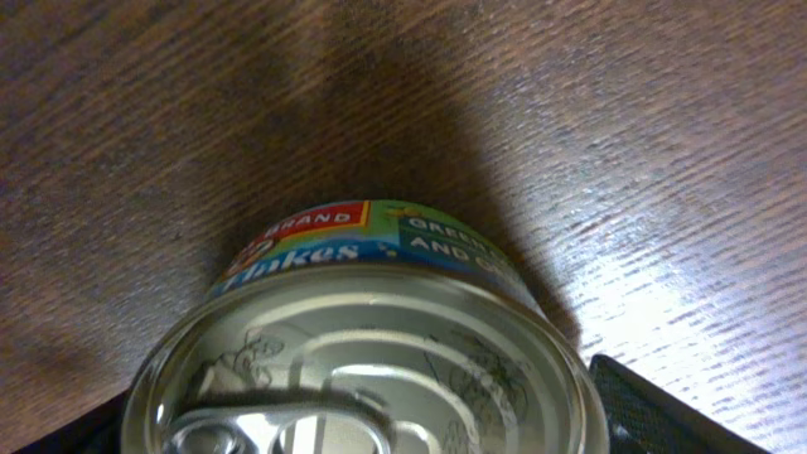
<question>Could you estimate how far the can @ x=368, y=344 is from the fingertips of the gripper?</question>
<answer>~37 mm</answer>
